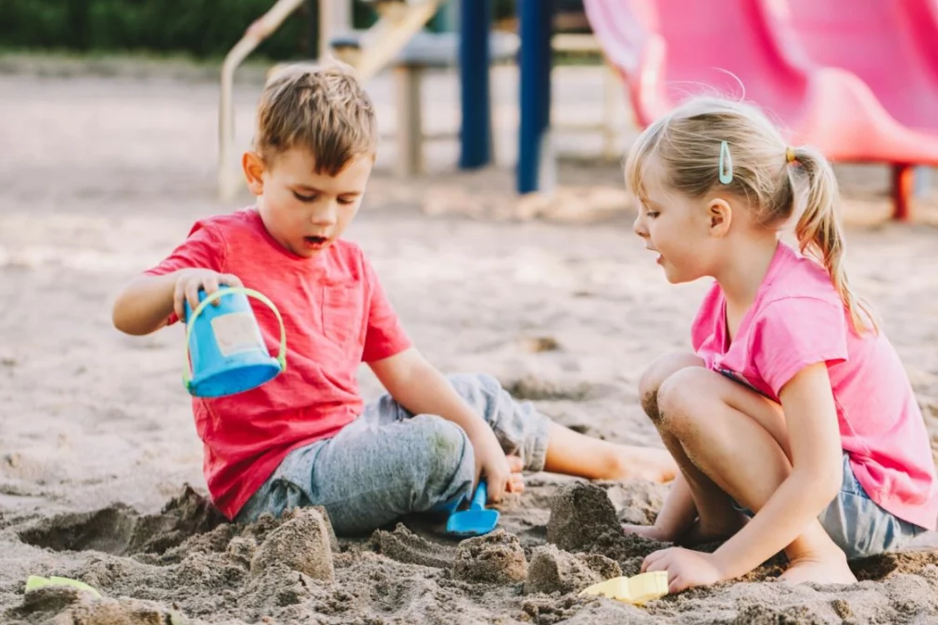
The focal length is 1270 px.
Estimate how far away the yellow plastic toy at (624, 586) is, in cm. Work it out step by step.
Edges: (578, 594), (668, 579)
Real size ≈ 13.9 cm
Apparent size = √((668 - 578)² + (594 - 579)²) = 91 px
Depth = focal length × real size / apparent size = 1270 × 13.9 / 91 = 194.0 cm
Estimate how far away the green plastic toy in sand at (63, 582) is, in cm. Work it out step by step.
Edges: (24, 587), (98, 591)
Real size ≈ 11.2 cm
Apparent size = √((98 - 24)² + (591 - 587)²) = 74 px
Depth = focal length × real size / apparent size = 1270 × 11.2 / 74 = 192.2 cm
